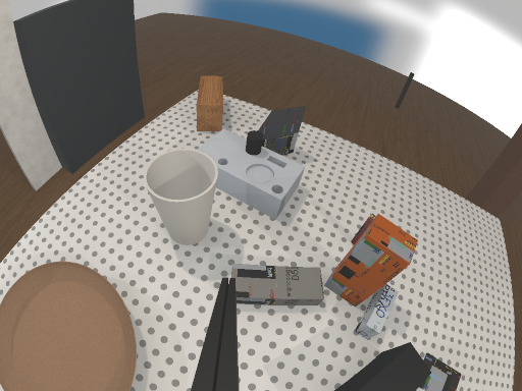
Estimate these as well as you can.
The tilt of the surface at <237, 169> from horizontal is 1°.
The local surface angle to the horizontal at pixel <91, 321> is 0°.
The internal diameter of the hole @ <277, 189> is 1.7 cm.
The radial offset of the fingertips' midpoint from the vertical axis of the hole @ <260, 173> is 24.7 cm.
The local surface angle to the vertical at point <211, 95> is 90°.
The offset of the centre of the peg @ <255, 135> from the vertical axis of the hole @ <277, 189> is 9.1 cm.
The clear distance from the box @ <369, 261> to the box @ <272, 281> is 1.2 cm.
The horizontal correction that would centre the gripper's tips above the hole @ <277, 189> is 22.4 cm.
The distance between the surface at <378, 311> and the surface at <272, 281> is 14.2 cm.
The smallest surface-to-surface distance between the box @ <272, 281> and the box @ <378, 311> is 6.3 cm.
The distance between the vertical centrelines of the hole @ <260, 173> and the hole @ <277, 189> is 3.9 cm.
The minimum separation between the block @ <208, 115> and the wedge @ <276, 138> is 6.6 cm.
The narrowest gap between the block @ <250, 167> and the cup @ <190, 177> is 5.3 cm.
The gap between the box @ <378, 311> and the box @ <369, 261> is 1.6 cm.
